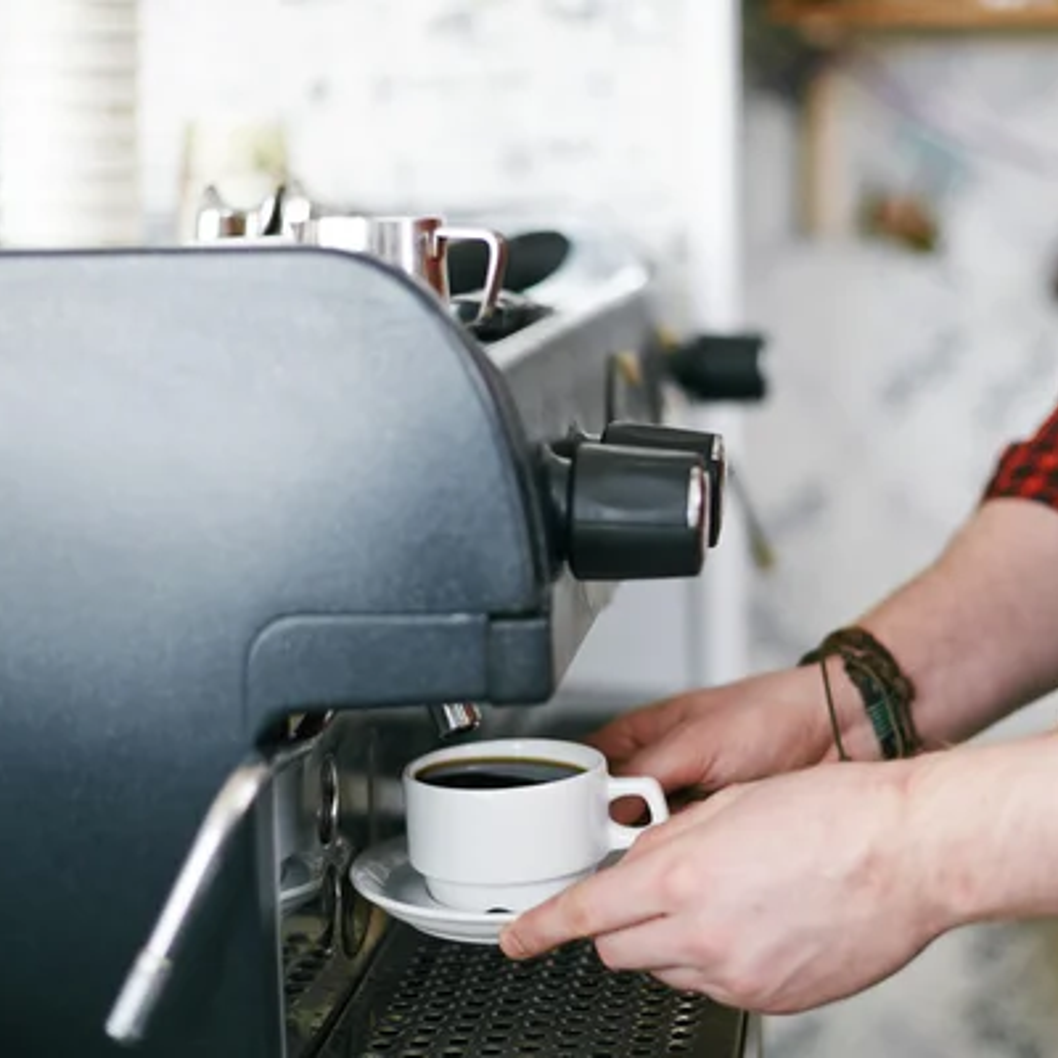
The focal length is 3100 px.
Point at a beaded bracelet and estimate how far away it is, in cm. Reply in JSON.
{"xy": [871, 689], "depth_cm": 144.7}
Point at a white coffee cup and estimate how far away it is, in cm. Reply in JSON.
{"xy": [517, 823], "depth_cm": 117.0}
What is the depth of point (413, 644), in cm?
102.5
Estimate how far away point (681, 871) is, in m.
1.119
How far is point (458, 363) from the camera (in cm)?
101.8
